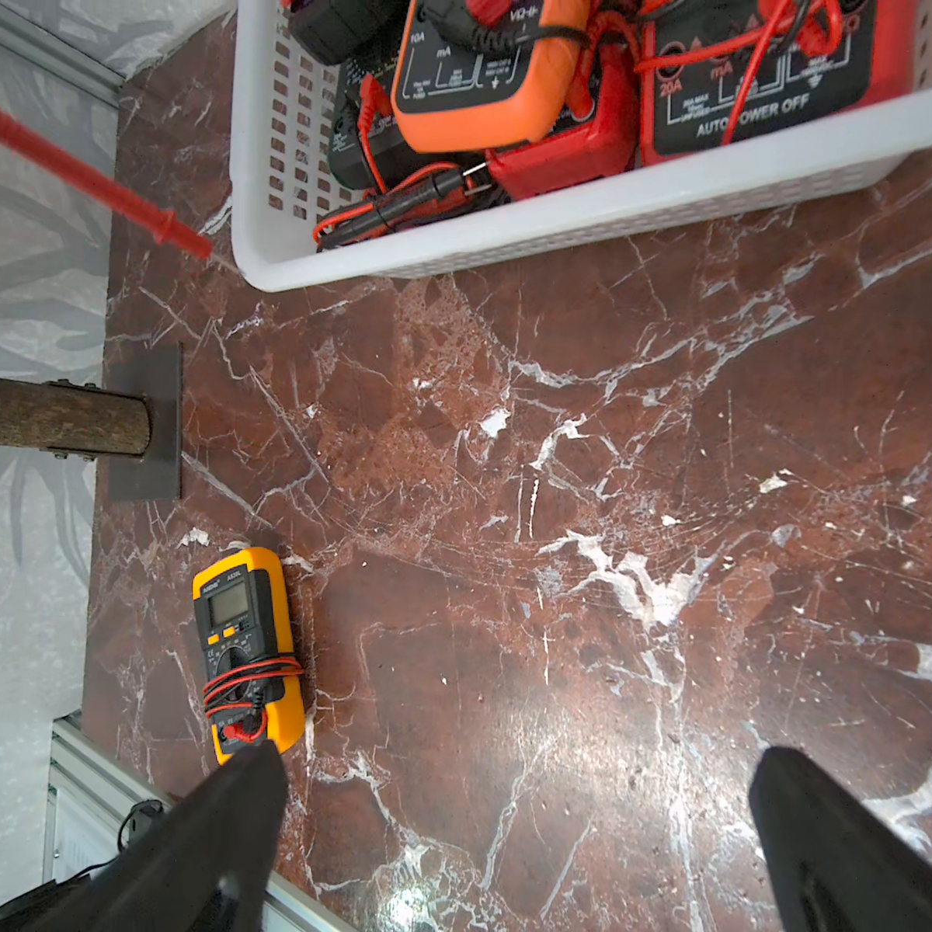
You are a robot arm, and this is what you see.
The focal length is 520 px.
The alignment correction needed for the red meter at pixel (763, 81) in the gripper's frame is 3.3 inches to the right and 4.7 inches up.
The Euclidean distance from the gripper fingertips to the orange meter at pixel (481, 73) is 8.6 inches.
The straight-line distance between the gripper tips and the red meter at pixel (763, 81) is 8.3 inches.
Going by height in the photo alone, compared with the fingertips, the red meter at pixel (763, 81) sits higher.
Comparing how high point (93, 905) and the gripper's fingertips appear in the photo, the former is lower.
